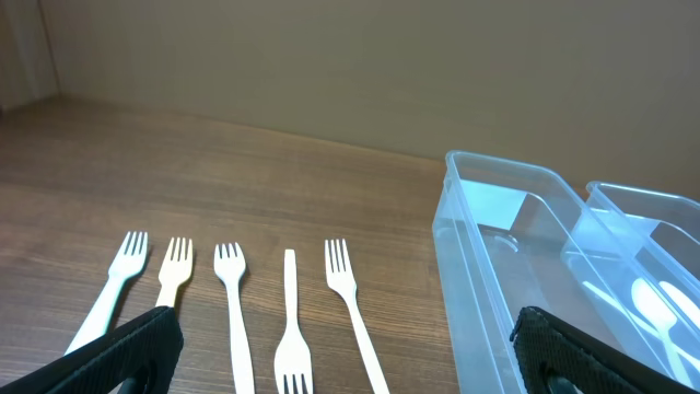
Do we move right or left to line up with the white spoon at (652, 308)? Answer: Right
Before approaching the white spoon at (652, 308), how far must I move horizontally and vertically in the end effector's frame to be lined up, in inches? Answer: Right 9.4 in / down 5.1 in
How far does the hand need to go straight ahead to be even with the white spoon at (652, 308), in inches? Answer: Approximately 5.6 in
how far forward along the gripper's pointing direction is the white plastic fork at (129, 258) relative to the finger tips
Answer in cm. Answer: Approximately 19.0 cm
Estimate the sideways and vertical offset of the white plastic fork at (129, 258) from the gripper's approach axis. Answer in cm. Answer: Left 20.0 cm / down 11.7 cm
